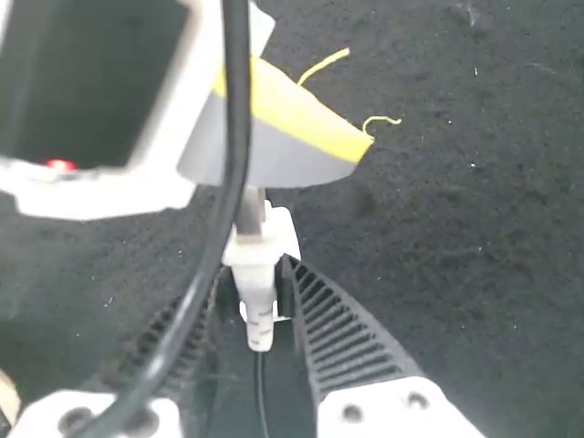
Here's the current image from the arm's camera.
- From the camera, how far is the point at (514, 255) in meters? Roughly is fine. Format: JSON
- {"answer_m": 0.20}
- From the camera, how far is the point at (212, 161) in meters? Roughly is fine. Format: JSON
- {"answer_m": 0.08}
- From the camera, how far is the point at (152, 329) in meters? Roughly is fine. Format: JSON
- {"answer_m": 0.09}
- From the camera, how far is the point at (526, 266) in meters? Roughly is fine. Format: JSON
- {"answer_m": 0.20}
- From the camera, how far is the point at (478, 128) in meters? Roughly is fine. Format: JSON
- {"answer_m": 0.23}
